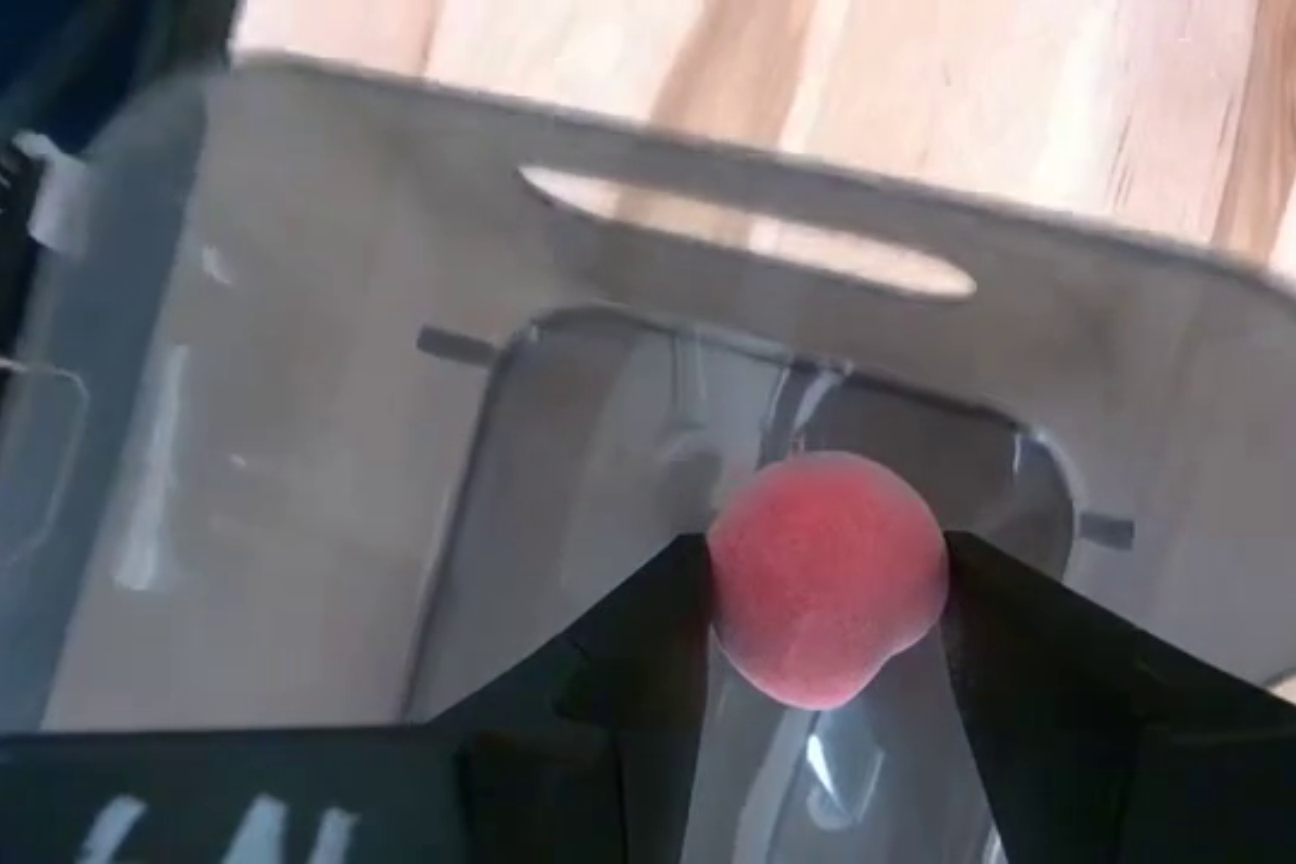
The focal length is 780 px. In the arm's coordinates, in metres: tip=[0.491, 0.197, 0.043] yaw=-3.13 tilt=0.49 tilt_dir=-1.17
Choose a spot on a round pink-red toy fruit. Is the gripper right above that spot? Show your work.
Round pink-red toy fruit: at (826, 574)
Where the gripper would land: (836, 565)
Offset right in the image ≈ 0.000 m
Offset up in the image ≈ -0.001 m
Image right, in the arm's axes = (cos(yaw), sin(yaw)) = (cos(-3.13), sin(-3.13)) = (-1.000, -0.012)
Image up, in the arm's axes = (-sin(yaw), cos(yaw)) = (0.012, -1.000)
Move = offset right × image right + offset up × image up = 0.000 × (-1.000, -0.012) + (-0.001) × (0.012, -1.000) = (0.000, 0.001) m
Goal = tip + move = (0.491, 0.197) + (0.000, 0.001) = (0.491, 0.198) m
Length of the move = √(0.000² + 0.001²) = 0.001 m
Lined up (within 0.02 m)? 0.001 < 0.02, so yes
